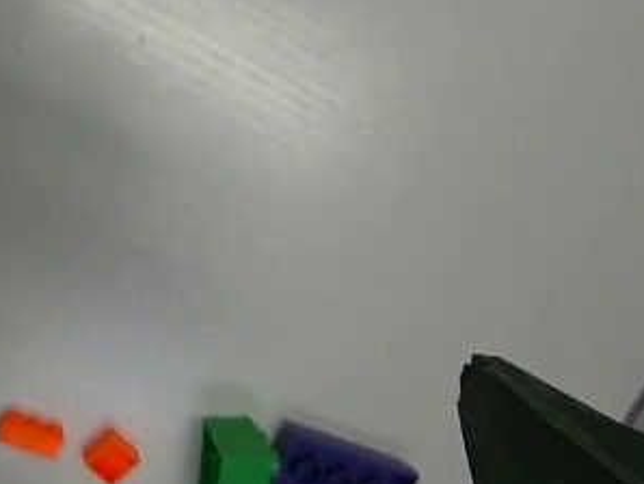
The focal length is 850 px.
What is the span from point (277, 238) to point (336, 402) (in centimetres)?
7.7

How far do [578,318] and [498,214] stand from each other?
67 millimetres

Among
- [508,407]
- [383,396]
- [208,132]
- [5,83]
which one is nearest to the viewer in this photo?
[508,407]

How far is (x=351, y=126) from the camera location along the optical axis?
32.0 cm

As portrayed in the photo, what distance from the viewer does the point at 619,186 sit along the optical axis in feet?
1.213

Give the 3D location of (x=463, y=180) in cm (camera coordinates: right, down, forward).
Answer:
(5.5, -2.4, 34.3)

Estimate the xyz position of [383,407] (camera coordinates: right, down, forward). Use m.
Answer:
(0.025, 0.070, 0.362)

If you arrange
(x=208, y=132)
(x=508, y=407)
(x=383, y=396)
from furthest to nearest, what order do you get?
(x=383, y=396)
(x=208, y=132)
(x=508, y=407)

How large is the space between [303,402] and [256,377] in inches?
0.98

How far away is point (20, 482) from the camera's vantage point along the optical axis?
316mm

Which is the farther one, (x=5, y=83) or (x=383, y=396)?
(x=383, y=396)

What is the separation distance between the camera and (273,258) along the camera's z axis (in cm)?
32.5

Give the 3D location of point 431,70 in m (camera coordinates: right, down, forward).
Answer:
(0.040, -0.064, 0.325)

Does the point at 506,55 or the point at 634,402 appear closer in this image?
the point at 506,55

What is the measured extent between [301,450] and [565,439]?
0.250 metres

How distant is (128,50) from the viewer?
28.4 centimetres

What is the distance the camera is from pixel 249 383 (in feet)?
1.105

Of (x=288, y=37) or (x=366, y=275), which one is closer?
(x=288, y=37)

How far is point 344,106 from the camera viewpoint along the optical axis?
31.7 centimetres

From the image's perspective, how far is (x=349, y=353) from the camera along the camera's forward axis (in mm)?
348

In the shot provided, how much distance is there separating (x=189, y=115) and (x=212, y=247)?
5.0 cm

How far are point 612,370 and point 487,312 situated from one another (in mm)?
76

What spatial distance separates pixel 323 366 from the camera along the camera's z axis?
1.136 feet
